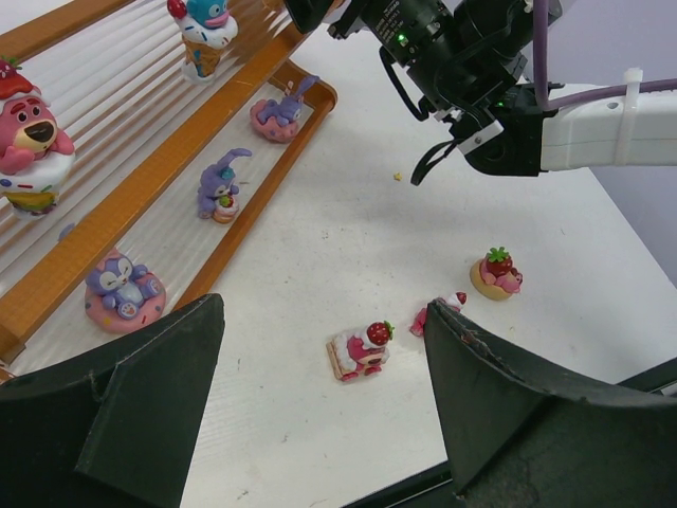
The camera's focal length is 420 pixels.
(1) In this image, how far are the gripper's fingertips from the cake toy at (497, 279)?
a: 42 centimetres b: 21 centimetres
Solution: a
